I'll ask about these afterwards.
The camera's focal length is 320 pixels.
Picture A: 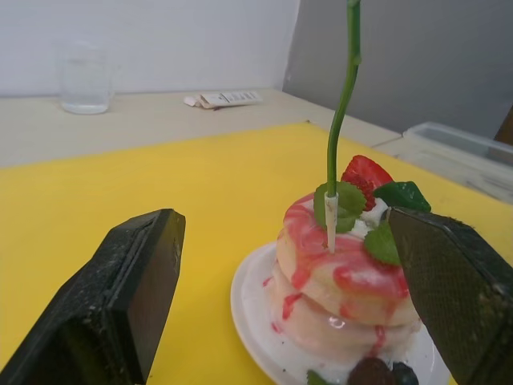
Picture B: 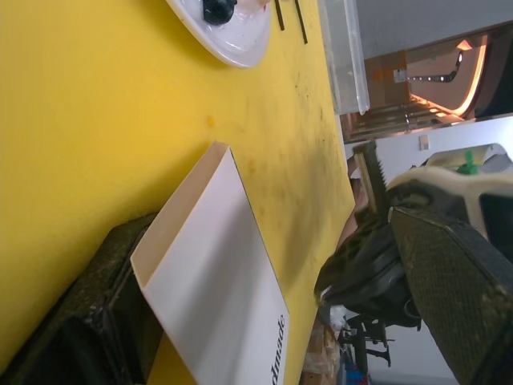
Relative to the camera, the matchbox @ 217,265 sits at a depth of 8.4 cm.
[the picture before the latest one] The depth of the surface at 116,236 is 7.2 cm.
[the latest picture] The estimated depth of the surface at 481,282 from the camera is 6.1 cm.
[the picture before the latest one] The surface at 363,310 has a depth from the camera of 13.7 cm.
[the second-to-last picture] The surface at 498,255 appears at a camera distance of 6.5 cm.
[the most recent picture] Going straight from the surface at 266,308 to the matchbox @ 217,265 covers 5.0 cm.
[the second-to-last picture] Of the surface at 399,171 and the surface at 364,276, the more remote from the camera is the surface at 399,171.
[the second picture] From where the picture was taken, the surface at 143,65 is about 8.8 cm away.
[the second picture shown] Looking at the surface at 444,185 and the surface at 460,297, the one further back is the surface at 444,185.
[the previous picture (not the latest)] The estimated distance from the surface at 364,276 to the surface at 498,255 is 6.9 cm.
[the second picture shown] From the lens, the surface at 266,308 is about 12.3 cm away.
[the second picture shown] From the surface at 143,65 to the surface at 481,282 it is 9.7 cm.
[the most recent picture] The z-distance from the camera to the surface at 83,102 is 7.1 cm.
